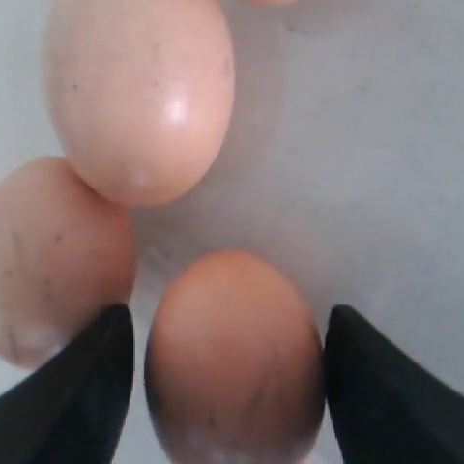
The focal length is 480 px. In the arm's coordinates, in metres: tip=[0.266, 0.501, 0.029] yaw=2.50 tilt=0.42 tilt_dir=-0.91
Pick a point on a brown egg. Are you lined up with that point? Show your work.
Brown egg: at (234, 391)
Spot straight below the gripper: (231, 338)
Error right in the image: about 0.011 m
Error up in the image: about 0.003 m
Image right, in the arm's axes = (cos(yaw), sin(yaw)) = (cos(2.50), sin(2.50)) = (-0.801, 0.598)
Image up, in the arm's axes = (-sin(yaw), cos(yaw)) = (-0.598, -0.801)
Move = error right * image right + error up * image up = 0.011 * (-0.801, 0.598) + 0.003 * (-0.598, -0.801) = (-0.011, 0.004) m
Target = tip + move = (0.266, 0.501) + (-0.011, 0.004) = (0.255, 0.505) m
Length of the move = sqrt((-0.011)^2 + 0.004^2) = 0.012 m
Lined up (within 0.02 m)? 0.012 < 0.02, so yes
